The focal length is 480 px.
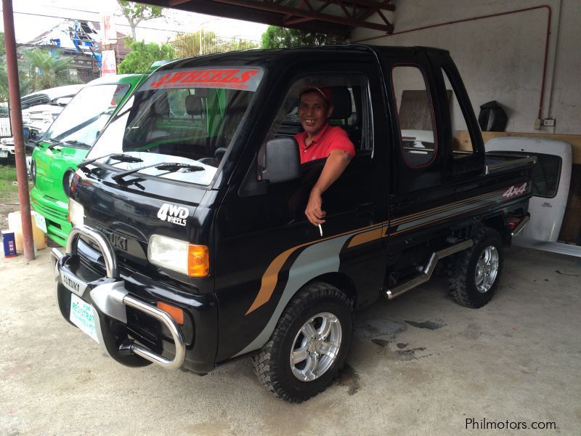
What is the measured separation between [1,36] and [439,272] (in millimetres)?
22371

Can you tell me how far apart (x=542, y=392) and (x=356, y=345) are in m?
1.31

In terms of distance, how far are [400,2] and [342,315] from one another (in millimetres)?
9781

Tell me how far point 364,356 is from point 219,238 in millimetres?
1853

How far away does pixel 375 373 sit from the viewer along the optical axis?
3.44 meters

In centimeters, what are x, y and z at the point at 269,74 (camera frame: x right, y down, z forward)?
(-11, -79, 263)

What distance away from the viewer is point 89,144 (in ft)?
16.0

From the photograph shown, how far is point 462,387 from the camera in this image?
3299mm

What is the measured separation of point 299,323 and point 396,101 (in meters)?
1.66

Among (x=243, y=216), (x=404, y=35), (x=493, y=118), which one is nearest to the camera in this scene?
(x=243, y=216)

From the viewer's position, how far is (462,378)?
341 centimetres

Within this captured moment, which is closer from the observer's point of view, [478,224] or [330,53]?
[330,53]

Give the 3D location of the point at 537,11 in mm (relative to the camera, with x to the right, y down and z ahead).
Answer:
(4329, -3615, 8422)

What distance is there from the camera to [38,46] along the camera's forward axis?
2330 cm

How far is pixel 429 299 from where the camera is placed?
477 cm

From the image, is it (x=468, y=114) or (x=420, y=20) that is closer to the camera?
(x=468, y=114)

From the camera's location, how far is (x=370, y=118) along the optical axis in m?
3.11

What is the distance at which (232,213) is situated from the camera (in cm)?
240

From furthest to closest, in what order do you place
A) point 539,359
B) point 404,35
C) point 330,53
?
point 404,35
point 539,359
point 330,53

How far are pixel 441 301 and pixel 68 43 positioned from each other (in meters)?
33.1

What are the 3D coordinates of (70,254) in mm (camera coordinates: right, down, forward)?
(-1387, 231, 3018)

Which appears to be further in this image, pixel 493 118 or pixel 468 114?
pixel 493 118

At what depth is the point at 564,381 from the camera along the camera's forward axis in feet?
11.2
